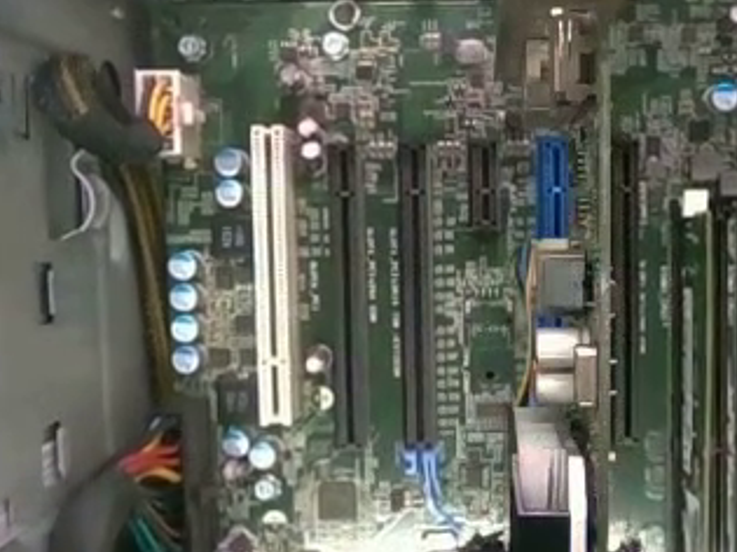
Tell me the distance from the viewpoint to pixel 47,354. Use meters. No need to be exact.
0.23 meters.
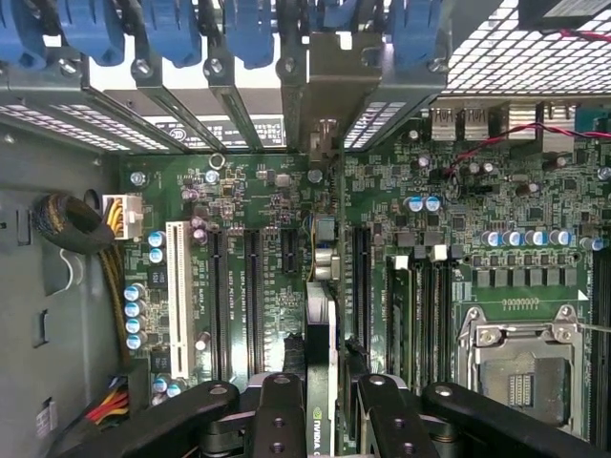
Tell me the distance from the viewpoint to pixel 251,322. Use meters. No need to be exact.
0.22 meters.
